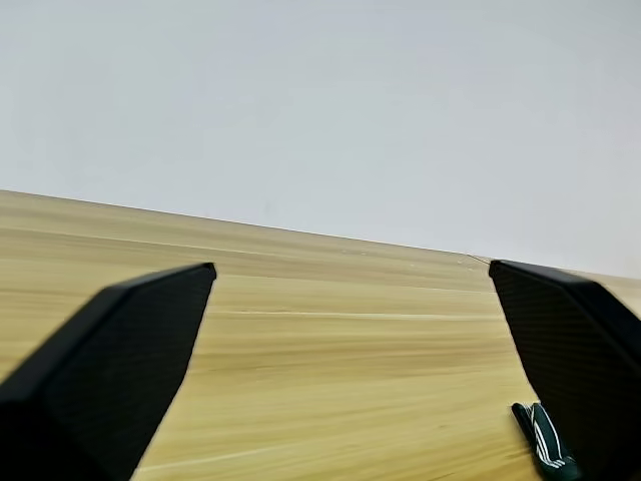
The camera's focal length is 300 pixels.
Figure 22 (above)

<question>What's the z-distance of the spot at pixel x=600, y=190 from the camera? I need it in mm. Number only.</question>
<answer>758</answer>
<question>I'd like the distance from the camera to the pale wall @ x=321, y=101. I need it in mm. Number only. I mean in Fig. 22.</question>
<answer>543</answer>
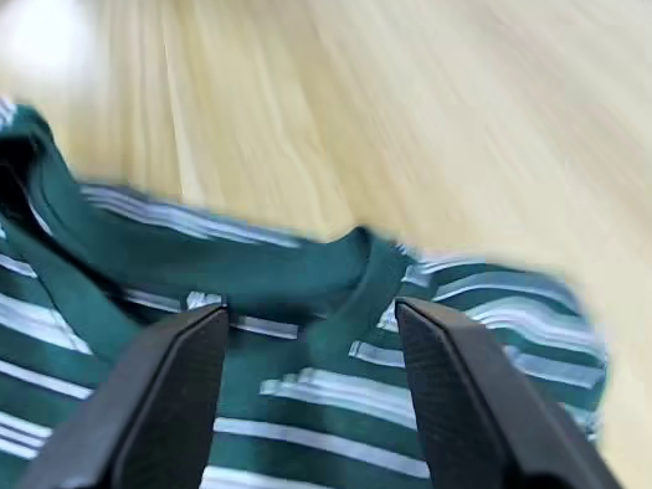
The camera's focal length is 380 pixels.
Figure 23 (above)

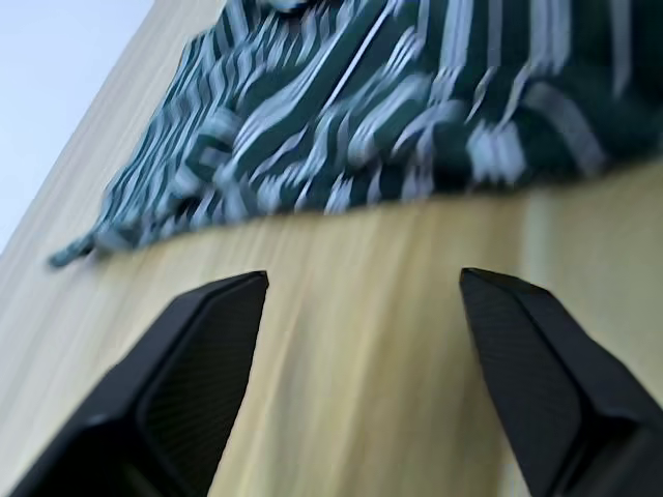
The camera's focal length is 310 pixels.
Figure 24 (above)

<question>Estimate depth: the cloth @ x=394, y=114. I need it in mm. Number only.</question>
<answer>133</answer>
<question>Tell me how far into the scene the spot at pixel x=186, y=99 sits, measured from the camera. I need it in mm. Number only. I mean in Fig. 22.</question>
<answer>484</answer>
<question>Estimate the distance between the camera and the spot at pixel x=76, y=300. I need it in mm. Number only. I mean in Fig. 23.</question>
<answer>155</answer>
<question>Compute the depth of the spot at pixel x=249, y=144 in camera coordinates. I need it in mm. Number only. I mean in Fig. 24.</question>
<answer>188</answer>
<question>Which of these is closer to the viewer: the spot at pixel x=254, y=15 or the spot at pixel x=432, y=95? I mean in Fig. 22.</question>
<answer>spot at pixel x=254, y=15</answer>
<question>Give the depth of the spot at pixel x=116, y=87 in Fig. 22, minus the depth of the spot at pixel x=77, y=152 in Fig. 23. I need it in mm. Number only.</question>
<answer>241</answer>
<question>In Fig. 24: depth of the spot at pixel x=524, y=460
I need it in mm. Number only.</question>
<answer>65</answer>
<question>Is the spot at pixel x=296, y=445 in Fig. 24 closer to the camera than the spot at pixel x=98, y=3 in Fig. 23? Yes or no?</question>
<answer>Yes.</answer>
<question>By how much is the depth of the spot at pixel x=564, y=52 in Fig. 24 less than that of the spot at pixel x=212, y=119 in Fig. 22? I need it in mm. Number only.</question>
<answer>401</answer>
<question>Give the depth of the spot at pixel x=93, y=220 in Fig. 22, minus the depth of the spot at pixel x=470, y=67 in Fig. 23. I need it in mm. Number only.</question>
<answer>171</answer>
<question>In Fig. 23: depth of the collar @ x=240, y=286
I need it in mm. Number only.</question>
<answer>164</answer>
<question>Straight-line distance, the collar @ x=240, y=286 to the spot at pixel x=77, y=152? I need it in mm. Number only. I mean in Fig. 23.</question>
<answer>129</answer>
